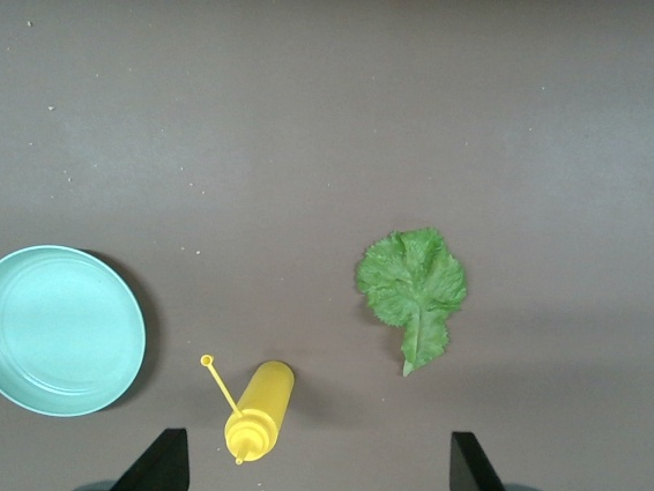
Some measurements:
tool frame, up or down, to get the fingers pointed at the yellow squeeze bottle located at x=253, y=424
down

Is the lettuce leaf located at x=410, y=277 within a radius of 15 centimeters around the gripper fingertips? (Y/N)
N

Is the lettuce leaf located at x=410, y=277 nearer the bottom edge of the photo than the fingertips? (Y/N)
N

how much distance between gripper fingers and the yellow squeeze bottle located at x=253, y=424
about 0.242 meters

